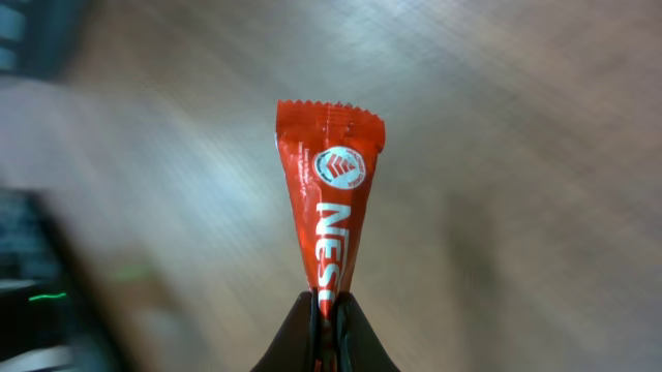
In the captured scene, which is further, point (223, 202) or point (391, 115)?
point (223, 202)

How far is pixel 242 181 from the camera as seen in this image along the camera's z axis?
9.01 inches

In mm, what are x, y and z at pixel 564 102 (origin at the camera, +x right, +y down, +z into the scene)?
(102, -35, 143)

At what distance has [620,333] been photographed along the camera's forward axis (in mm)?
139

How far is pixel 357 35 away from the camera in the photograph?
0.185 metres

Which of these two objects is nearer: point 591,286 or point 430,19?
point 591,286

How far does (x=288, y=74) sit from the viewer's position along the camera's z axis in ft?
0.680

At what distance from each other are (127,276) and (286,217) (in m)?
0.186

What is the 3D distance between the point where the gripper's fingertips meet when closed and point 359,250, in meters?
0.098

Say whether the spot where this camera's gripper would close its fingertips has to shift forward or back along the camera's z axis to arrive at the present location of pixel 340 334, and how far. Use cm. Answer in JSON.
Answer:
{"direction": "back", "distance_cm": 2.5}

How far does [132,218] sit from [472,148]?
0.276m

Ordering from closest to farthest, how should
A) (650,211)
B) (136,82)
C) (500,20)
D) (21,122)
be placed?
(650,211), (500,20), (136,82), (21,122)

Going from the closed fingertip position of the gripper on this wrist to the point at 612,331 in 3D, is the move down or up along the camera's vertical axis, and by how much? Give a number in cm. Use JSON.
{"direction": "down", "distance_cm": 2.7}

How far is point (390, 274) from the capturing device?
7.22 inches

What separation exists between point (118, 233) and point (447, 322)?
28.5cm

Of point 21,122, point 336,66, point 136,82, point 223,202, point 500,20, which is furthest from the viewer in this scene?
point 21,122

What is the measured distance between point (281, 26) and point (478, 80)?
0.122 metres

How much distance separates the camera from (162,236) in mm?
272

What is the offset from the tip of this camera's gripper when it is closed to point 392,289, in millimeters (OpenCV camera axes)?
(36, 23, 89)

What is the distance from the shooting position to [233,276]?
0.238 meters

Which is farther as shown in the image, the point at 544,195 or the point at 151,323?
the point at 151,323

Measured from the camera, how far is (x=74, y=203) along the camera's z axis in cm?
33.5

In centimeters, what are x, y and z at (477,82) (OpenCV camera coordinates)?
(7.1, -4.9, 15.8)

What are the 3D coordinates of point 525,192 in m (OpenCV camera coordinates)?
(0.090, 0.004, 0.152)

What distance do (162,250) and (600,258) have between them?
0.285 m

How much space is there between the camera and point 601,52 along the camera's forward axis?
0.448 ft

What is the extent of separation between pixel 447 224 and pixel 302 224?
0.335 feet
